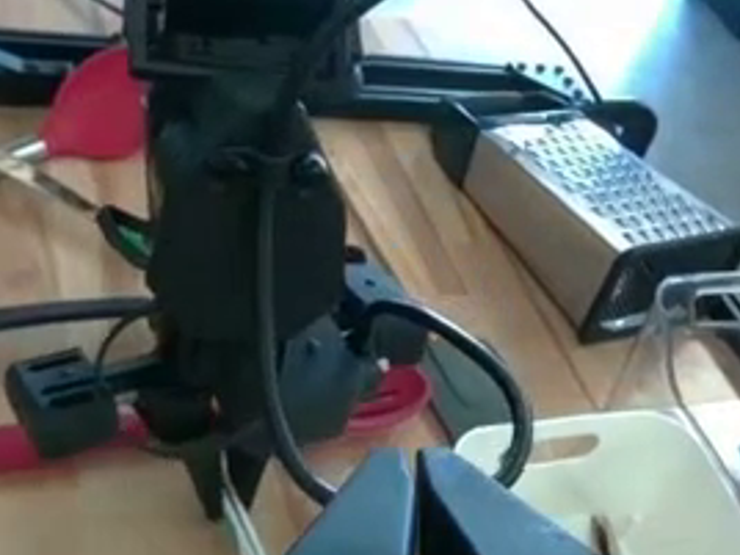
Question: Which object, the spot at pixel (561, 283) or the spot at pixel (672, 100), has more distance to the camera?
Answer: I think the spot at pixel (672, 100).

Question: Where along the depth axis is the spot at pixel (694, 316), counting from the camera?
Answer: 64 centimetres from the camera.

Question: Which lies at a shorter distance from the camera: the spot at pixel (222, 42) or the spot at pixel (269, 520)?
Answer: That would be the spot at pixel (222, 42).

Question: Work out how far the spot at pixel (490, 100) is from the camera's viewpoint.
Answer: Maybe 74 centimetres.

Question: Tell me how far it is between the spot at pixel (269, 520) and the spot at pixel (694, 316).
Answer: Best guess: 36 centimetres.

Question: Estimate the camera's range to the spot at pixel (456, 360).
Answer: 55 centimetres.

